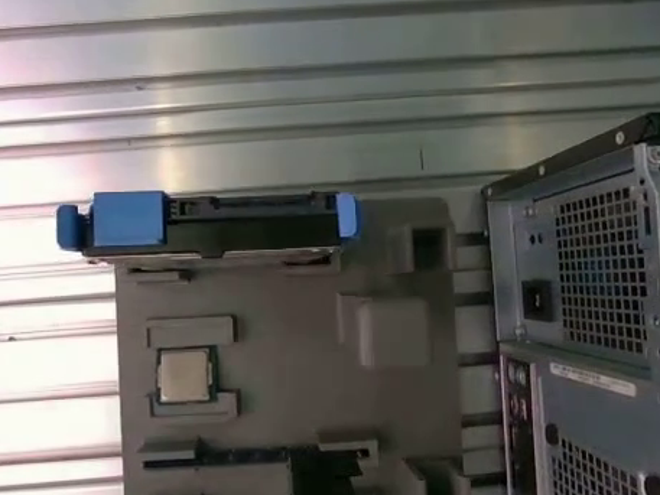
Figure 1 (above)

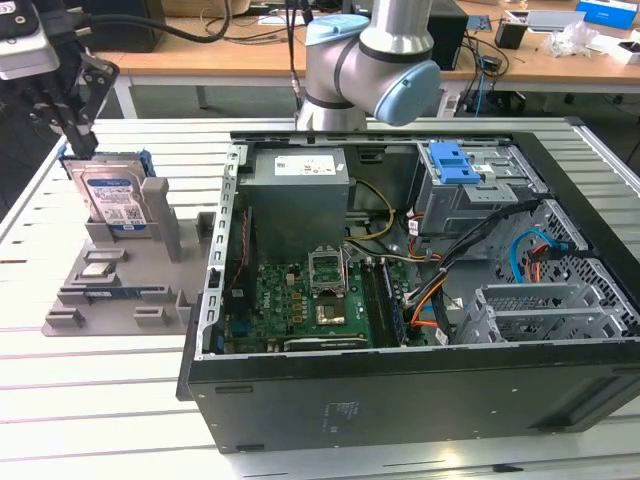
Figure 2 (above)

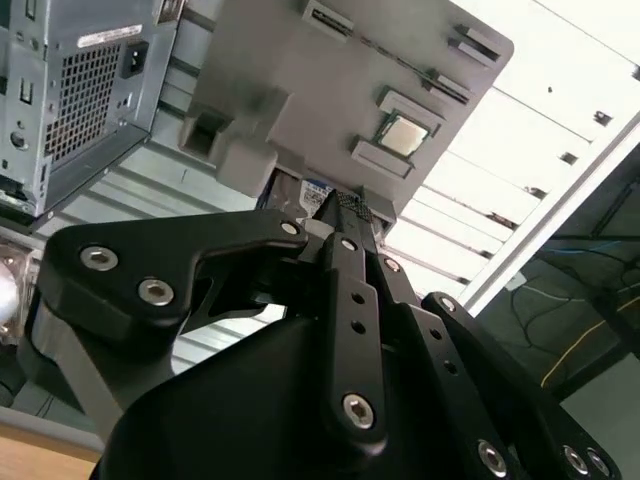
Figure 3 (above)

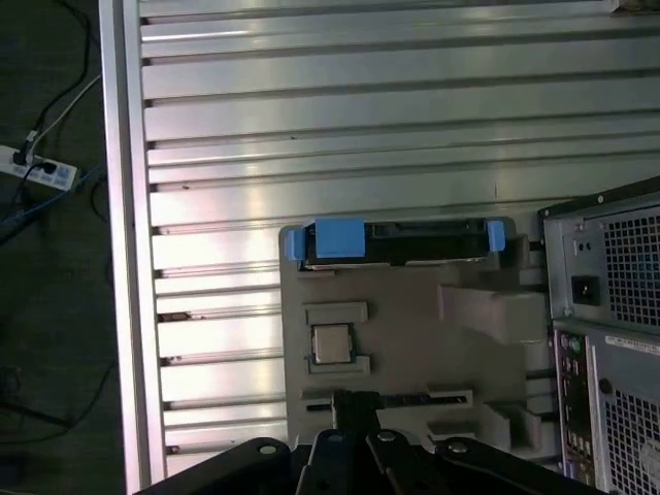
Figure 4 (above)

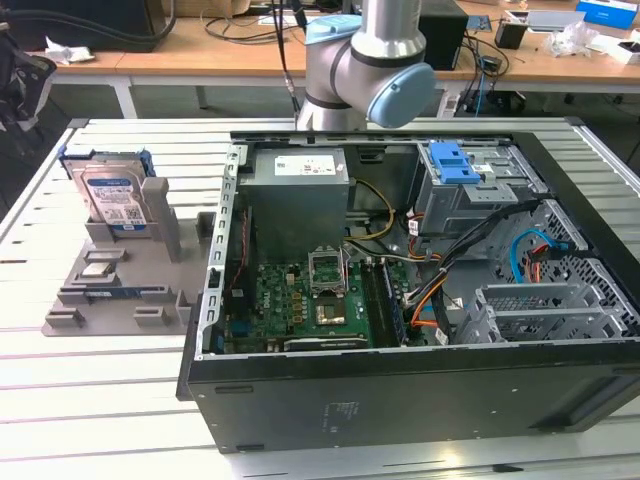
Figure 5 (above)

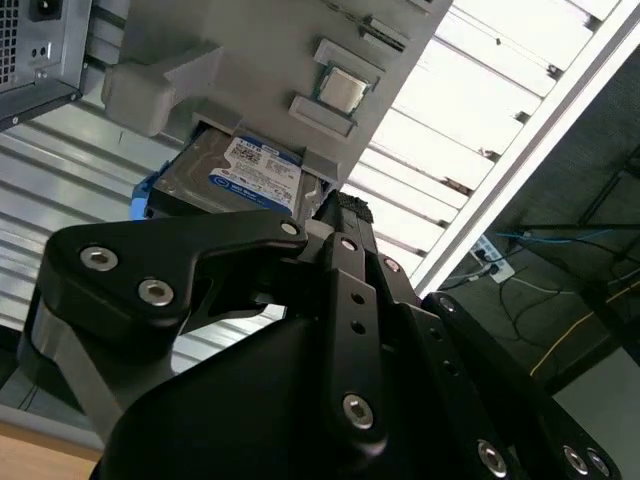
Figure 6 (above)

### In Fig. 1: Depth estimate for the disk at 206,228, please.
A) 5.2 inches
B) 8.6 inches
B

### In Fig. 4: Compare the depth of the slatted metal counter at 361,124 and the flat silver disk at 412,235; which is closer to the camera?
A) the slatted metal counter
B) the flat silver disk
B

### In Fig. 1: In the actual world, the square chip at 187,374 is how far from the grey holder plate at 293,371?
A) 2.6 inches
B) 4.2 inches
A

